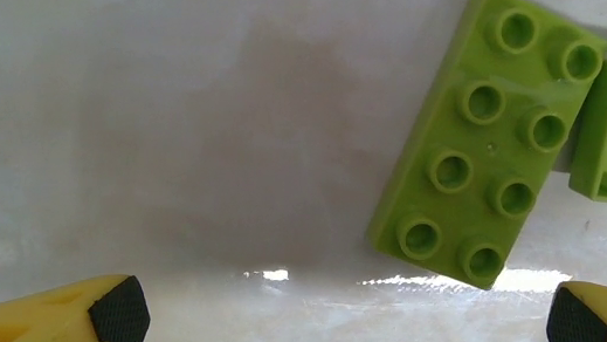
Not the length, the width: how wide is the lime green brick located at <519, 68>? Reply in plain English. The real-world width of the lime green brick located at <519, 68> is close to 3 cm.
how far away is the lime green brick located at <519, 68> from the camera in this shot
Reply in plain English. In camera coordinates, the lime green brick located at <519, 68> has a depth of 10 cm.
